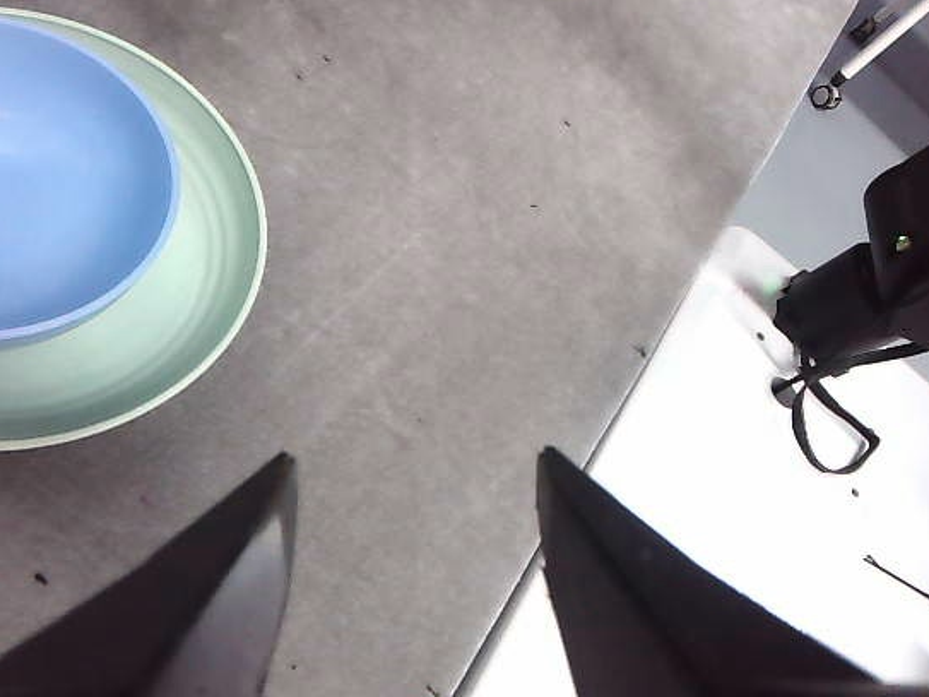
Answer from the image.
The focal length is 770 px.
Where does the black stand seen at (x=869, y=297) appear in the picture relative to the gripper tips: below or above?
above
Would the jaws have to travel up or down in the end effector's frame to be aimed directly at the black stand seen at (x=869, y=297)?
down
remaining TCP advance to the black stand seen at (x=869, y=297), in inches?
12.1
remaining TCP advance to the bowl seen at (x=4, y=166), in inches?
8.2
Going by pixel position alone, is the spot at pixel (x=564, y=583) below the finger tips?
yes
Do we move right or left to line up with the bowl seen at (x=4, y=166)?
left
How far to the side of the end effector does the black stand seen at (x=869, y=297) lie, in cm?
25.3 right
